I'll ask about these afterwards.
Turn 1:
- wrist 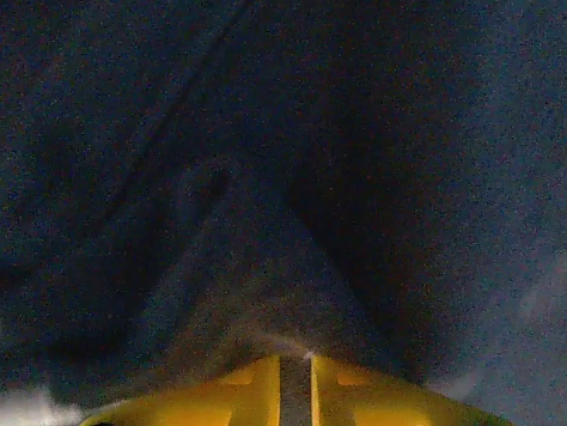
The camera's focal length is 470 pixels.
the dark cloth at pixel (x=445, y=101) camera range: 7.7 cm
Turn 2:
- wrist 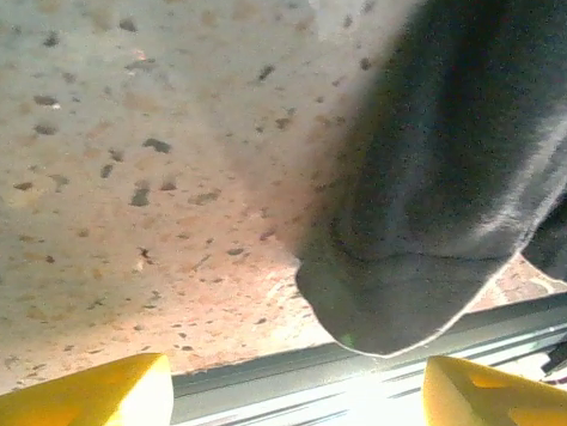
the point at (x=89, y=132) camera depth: 6.3 cm
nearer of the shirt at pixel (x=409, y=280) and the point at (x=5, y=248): The point at (x=5, y=248)
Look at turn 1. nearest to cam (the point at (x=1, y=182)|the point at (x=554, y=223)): The point at (x=1, y=182)
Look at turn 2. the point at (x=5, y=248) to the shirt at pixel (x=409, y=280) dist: 7.3 cm
